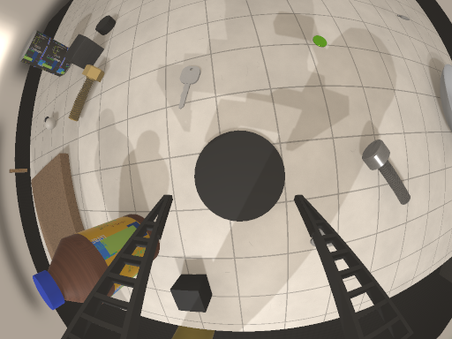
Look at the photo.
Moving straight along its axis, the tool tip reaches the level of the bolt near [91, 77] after 0.133 m.
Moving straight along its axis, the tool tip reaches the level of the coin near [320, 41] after 0.113 m.
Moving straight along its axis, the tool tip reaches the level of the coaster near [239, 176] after 0.047 m.
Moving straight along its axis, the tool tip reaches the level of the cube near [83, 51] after 0.155 m.
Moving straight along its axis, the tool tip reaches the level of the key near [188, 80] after 0.109 m.
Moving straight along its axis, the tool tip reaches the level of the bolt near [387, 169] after 0.011 m.
